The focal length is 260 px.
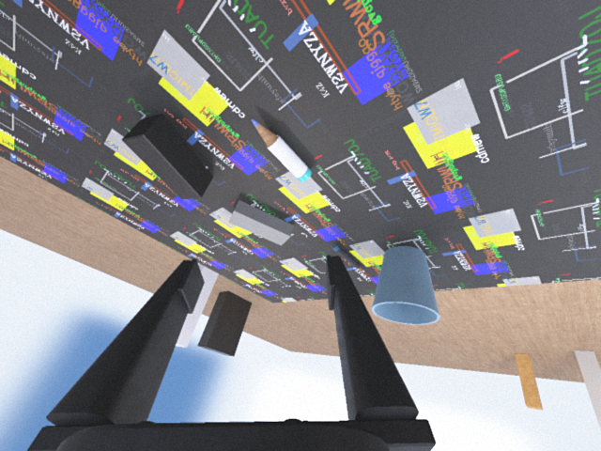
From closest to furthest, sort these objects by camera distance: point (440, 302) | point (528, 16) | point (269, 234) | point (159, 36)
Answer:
point (528, 16) < point (159, 36) < point (269, 234) < point (440, 302)

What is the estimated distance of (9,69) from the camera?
0.928 feet

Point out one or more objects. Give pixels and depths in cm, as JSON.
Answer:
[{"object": "block", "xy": [168, 156], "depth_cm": 28.8}, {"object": "marker", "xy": [284, 153], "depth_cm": 27.2}, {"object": "pencil", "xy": [346, 256], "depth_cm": 43.6}, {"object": "cup", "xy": [406, 287], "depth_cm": 33.9}]

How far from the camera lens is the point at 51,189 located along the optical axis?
2.016 meters

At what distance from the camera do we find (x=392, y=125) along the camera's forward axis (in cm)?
23.6

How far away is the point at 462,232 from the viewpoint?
0.332 metres

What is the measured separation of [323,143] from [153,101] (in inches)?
7.26

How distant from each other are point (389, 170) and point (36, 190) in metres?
2.875

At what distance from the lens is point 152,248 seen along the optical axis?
257.4 cm

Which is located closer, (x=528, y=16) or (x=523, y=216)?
(x=528, y=16)

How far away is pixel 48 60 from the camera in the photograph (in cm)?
26.2

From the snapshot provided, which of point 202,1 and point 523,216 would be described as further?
point 523,216

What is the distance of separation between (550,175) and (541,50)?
12.3 centimetres

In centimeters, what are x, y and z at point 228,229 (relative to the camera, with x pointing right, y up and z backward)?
(-12.9, -0.8, -46.7)

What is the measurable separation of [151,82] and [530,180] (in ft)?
1.248

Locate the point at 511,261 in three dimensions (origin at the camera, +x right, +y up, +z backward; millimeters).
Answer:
(291, -50, -359)

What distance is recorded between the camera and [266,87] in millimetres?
234

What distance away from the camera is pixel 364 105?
0.744 feet
